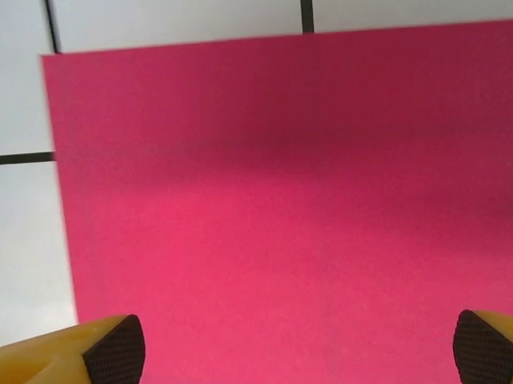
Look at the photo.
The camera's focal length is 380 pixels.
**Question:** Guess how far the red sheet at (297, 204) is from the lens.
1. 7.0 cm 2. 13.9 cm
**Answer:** 2

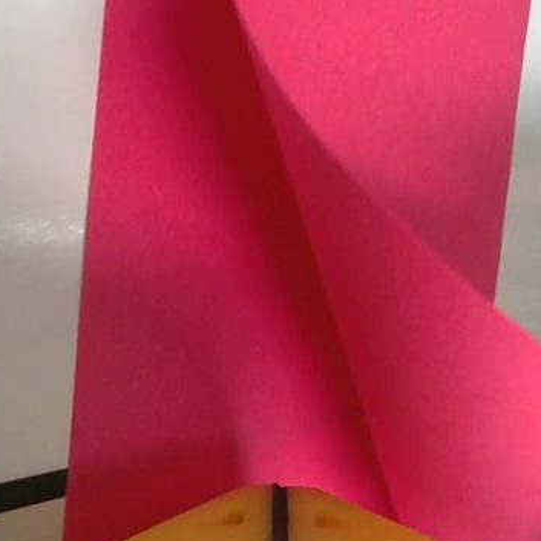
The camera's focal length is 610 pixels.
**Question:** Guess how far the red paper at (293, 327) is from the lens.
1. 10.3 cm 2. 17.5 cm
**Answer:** 1

